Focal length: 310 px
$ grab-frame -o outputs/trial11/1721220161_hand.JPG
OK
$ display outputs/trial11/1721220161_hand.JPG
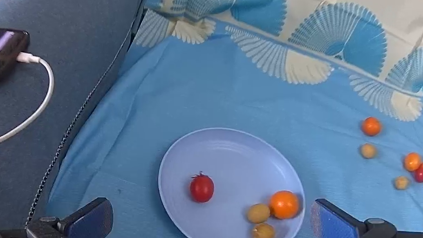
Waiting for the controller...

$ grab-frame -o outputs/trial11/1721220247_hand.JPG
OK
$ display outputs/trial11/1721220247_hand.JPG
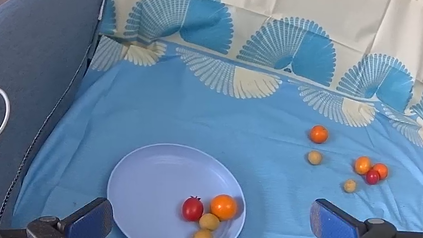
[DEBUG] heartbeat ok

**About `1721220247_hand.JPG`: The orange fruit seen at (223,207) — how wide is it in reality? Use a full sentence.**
Edge to edge, the orange fruit seen at (223,207) spans 40 mm.

